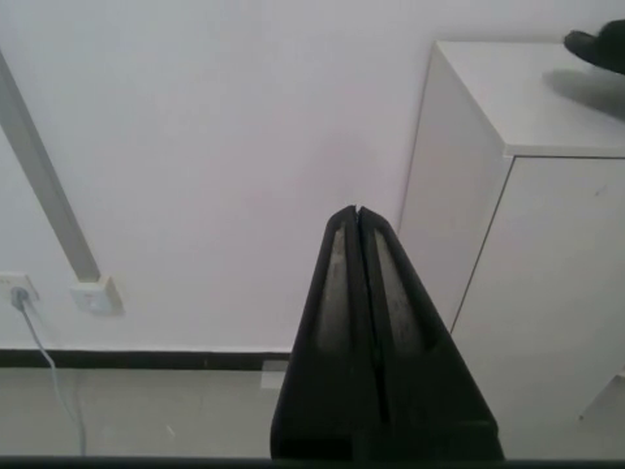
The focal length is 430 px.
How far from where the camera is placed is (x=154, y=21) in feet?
1.565

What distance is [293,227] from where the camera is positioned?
0.664 metres

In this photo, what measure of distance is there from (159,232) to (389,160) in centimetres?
37.0

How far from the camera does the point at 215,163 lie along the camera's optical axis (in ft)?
1.935

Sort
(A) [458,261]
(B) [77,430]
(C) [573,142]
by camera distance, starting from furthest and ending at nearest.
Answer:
(B) [77,430], (A) [458,261], (C) [573,142]

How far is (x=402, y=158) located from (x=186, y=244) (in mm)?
362

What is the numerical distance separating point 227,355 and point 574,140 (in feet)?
2.459

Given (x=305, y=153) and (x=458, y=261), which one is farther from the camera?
(x=305, y=153)

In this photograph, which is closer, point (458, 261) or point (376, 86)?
point (458, 261)

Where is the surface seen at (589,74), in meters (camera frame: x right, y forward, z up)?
(0.266, 0.400, 0.154)

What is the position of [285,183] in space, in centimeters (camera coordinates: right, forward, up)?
(-3.9, 61.2, 7.4)

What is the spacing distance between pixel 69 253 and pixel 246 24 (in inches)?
17.75

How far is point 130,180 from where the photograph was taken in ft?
1.991

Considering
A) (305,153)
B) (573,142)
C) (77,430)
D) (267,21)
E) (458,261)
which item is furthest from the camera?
(77,430)

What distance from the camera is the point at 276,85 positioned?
20.60 inches

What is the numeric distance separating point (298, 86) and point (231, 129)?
0.106 meters

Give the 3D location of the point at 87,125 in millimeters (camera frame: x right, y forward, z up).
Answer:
(-292, 553, 141)

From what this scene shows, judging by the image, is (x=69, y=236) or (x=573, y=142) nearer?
(x=573, y=142)

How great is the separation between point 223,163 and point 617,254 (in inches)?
18.39

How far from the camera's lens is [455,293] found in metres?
0.404

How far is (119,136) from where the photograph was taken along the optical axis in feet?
1.846

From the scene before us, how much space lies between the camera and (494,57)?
0.436m

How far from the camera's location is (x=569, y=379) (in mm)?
502
